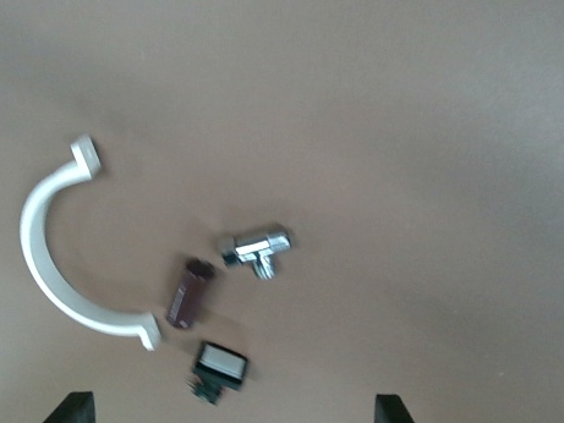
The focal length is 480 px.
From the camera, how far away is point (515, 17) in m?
0.343

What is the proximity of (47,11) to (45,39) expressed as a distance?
2.0cm

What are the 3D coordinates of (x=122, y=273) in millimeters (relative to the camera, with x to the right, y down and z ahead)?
(-149, 58, 437)

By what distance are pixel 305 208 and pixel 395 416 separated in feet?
0.911

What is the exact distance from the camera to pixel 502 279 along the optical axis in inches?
16.30

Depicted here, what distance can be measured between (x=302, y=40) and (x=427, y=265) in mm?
213

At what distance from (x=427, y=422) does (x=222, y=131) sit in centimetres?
35.5

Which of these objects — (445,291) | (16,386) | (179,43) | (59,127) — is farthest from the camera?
(16,386)

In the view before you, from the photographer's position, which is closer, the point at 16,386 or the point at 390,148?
the point at 390,148

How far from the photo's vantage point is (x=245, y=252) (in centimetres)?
39.8

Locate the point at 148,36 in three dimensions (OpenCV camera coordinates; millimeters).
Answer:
(-101, -132, 362)

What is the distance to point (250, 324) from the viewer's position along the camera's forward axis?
448 millimetres

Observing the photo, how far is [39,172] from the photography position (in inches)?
16.00

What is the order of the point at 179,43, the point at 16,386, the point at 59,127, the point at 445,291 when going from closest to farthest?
1. the point at 179,43
2. the point at 59,127
3. the point at 445,291
4. the point at 16,386

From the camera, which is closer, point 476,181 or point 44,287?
point 476,181

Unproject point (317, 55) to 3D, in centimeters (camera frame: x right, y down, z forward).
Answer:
(2.6, -11.5, 36.0)

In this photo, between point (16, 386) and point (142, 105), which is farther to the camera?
point (16, 386)

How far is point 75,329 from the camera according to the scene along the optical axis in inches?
18.26

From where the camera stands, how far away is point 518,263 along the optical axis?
0.408 meters

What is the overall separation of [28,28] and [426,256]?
0.369 metres

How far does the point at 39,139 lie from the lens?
15.59 inches

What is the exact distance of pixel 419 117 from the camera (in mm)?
371

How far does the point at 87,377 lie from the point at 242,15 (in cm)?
38.8
